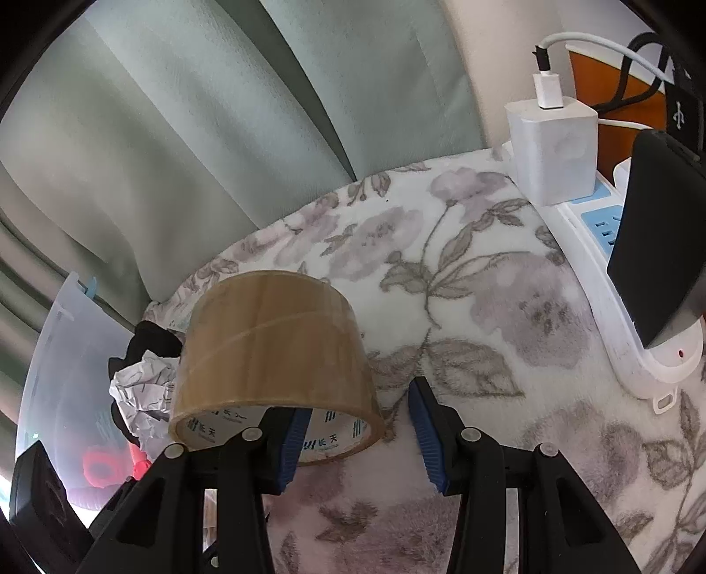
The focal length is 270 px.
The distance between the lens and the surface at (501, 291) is 126 millimetres.
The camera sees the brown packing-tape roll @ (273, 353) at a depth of 77 millimetres.
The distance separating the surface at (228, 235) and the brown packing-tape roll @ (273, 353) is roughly 250 millimetres.
